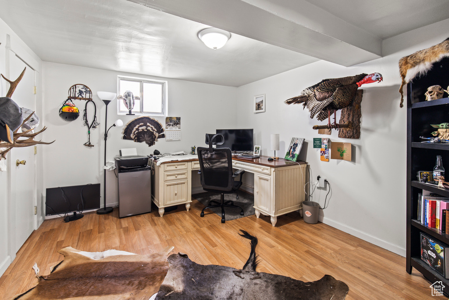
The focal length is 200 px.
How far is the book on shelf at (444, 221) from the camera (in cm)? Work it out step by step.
Endpoints: (446, 209), (443, 232)
Physical size ≈ 18.4 cm
Size in pixels = √((446 - 443)² + (232 - 209)²) = 23 px
Depth = focal length × physical size / size in pixels = 200 × 18.4 / 23 = 160.0 cm
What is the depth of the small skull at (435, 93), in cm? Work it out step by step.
Endpoints: (425, 93), (443, 93)
Physical size ≈ 15.2 cm
Size in pixels = 443 - 425 = 18 px
Depth = focal length × physical size / size in pixels = 200 × 15.2 / 18 = 168.9 cm
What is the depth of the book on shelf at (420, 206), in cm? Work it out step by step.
Endpoints: (420, 192), (419, 220)
Physical size ≈ 24.6 cm
Size in pixels = √((420 - 419)² + (220 - 192)²) = 28 px
Depth = focal length × physical size / size in pixels = 200 × 24.6 / 28 = 175.7 cm
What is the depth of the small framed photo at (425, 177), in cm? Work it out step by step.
Endpoints: (416, 176), (433, 176)
Physical size ≈ 14.2 cm
Size in pixels = 433 - 416 = 17 px
Depth = focal length × physical size / size in pixels = 200 × 14.2 / 17 = 167.1 cm
